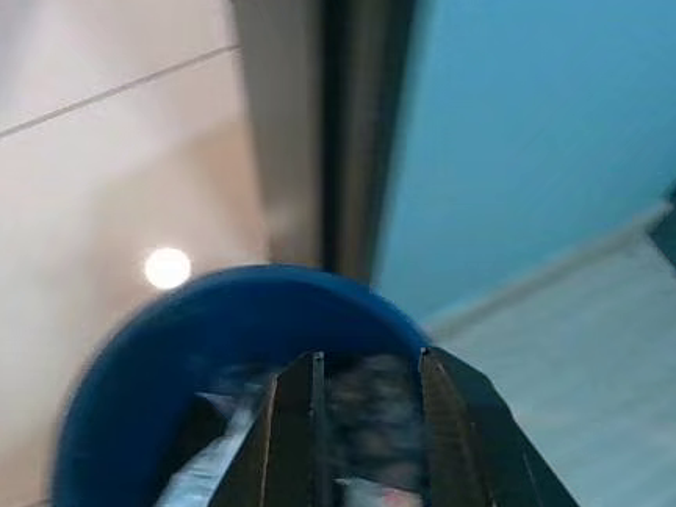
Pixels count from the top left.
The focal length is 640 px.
depth reading for the bin located at (102,406): 17.9 inches
closer to viewer the spot at (169,208) vs the spot at (351,484): the spot at (351,484)
the spot at (598,72) depth estimate: 16.6 inches
the spot at (476,427) depth from viewpoint: 3.3 inches
the spot at (346,107) distance from viewpoint: 14.5 inches
distance the bin located at (102,406) to the spot at (351,484): 7.9 inches
